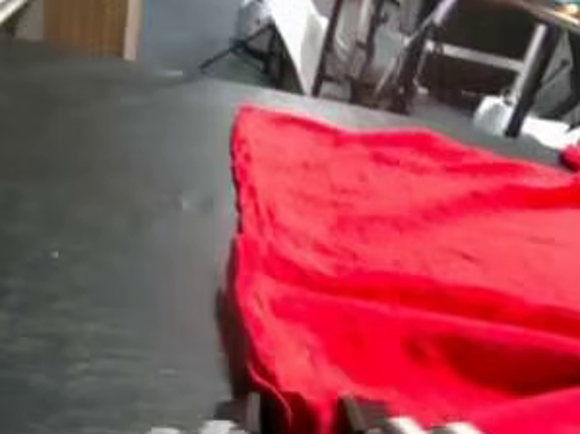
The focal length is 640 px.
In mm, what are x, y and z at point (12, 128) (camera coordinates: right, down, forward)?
(-163, -51, 373)

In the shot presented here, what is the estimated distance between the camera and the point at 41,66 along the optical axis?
0.471 meters

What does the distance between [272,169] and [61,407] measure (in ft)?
0.743

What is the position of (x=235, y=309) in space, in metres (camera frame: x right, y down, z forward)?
(-0.023, 0.039, 0.265)

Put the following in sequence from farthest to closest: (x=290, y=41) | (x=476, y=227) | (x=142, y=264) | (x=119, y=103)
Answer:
(x=290, y=41) → (x=119, y=103) → (x=476, y=227) → (x=142, y=264)

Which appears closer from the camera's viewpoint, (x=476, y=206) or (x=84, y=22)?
(x=476, y=206)

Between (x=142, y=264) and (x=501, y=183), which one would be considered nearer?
(x=142, y=264)

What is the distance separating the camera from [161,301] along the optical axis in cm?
26.5

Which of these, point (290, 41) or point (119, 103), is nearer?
point (119, 103)

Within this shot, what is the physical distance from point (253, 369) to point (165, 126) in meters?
0.227

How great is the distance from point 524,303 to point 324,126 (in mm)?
221

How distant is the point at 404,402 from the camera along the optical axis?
0.256 meters

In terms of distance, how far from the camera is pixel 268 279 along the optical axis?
28.2 centimetres

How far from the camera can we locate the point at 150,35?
11.537 feet

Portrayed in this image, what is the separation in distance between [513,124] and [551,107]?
710 millimetres

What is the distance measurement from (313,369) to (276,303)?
31mm

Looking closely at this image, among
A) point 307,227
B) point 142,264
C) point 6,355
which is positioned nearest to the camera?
point 6,355

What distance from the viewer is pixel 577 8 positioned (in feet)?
5.715

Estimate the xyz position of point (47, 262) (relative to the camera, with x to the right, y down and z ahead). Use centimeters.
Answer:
(-10.4, 2.0, 26.9)

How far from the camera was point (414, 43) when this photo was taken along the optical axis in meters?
2.176

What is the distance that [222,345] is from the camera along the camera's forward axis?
249 mm

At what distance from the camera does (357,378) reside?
0.259 m

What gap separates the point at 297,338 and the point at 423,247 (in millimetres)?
121
